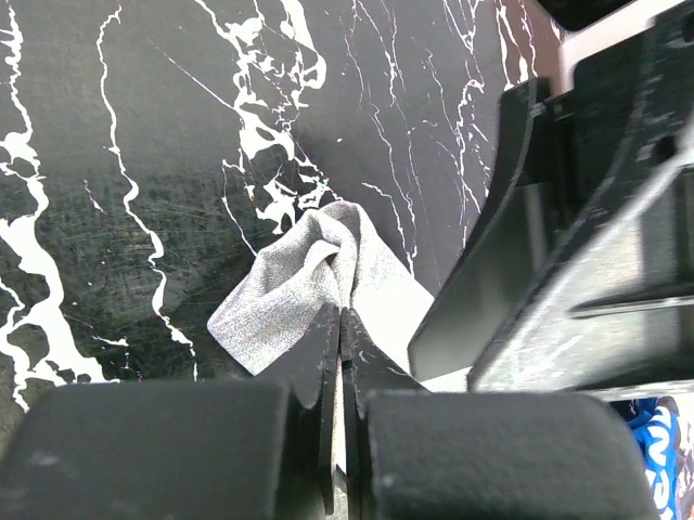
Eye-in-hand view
Find the distance between pixel (233, 139) and the camera. (in meters) Reply in plain English. Maybe 0.187 meters.
Which is the far one, pixel (93, 302) or pixel (433, 46)? Reply in plain English. Pixel (433, 46) lies farther out.
Work out whether pixel (129, 111) or pixel (442, 170) is the more distant one. Reply in plain English. Looks like pixel (442, 170).
Say the depth of pixel (615, 306). (in meters) Reply in plain English. Approximately 0.110 meters.
quick q: pixel (596, 143) under 0.06 meters from the cam? no
